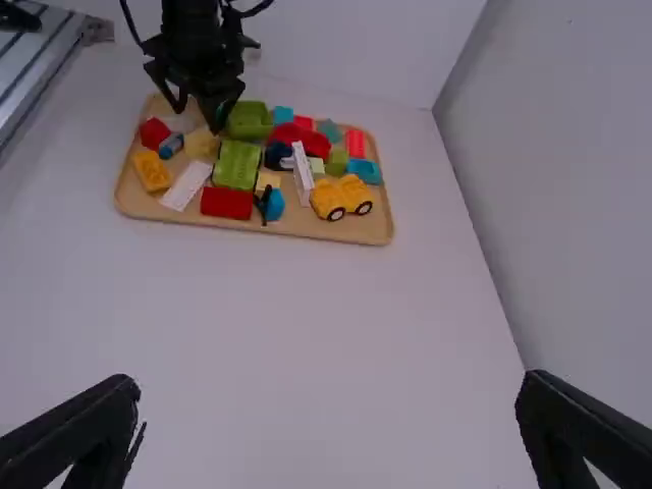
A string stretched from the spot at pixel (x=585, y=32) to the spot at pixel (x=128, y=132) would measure 633 mm.
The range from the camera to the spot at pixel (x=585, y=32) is 508 mm.
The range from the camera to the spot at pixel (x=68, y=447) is 71 mm.
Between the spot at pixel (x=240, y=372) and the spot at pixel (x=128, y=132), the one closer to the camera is the spot at pixel (x=240, y=372).
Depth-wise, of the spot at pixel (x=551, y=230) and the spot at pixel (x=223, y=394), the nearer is the spot at pixel (x=223, y=394).
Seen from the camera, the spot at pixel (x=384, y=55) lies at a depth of 751 mm.
